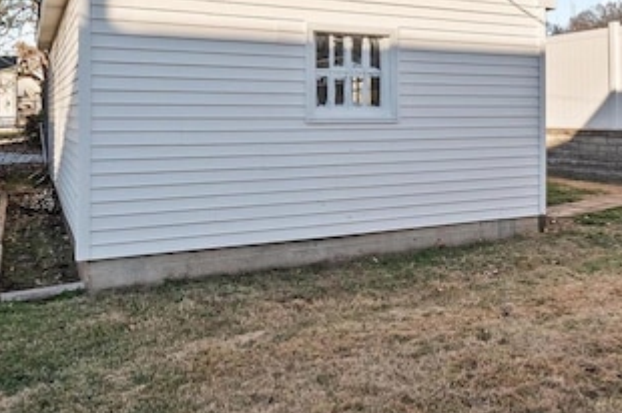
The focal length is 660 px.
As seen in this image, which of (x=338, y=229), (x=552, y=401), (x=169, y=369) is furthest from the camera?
(x=338, y=229)

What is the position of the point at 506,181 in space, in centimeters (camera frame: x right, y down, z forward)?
(243, -31, 802)

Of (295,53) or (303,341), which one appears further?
(295,53)

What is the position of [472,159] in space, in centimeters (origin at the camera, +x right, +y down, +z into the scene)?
(194, -56, 775)

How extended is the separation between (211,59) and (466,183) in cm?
334

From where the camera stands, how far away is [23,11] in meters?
18.6

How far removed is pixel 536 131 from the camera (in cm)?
802

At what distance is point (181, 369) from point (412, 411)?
5.06ft

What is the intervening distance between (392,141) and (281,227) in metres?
1.54

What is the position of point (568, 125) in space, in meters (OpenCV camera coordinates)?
(5.95, -1.85, 14.62)

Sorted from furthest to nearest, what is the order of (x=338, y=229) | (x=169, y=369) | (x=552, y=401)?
1. (x=338, y=229)
2. (x=169, y=369)
3. (x=552, y=401)

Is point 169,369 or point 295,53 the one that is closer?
point 169,369

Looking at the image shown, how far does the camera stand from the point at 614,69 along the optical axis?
42.7 feet

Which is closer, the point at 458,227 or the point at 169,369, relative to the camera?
the point at 169,369

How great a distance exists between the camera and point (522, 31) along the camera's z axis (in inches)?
306

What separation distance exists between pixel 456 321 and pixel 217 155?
281 cm

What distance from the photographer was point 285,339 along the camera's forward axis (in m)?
4.88

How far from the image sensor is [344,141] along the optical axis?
7013 mm

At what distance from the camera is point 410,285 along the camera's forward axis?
6232mm

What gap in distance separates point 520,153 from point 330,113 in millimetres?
2639

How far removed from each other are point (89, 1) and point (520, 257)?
16.4 ft

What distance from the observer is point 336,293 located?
6.05 meters

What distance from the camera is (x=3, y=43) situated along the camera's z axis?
1541 centimetres
